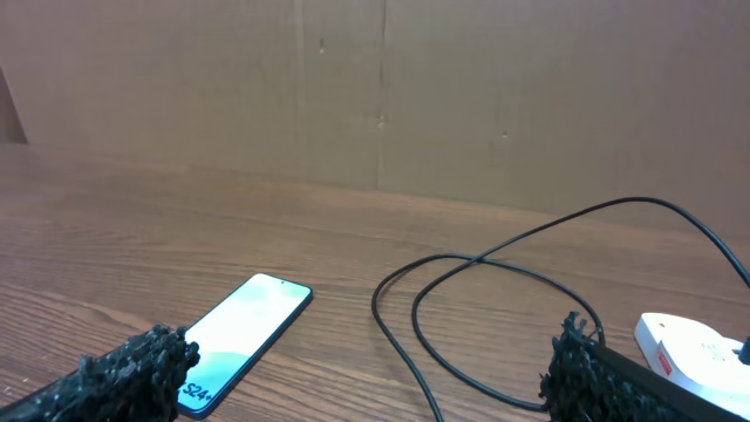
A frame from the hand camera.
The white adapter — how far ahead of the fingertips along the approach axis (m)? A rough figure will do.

0.13 m.

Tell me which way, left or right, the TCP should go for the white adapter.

Right.

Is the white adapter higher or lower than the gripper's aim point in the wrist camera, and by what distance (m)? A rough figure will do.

0.13 m down.

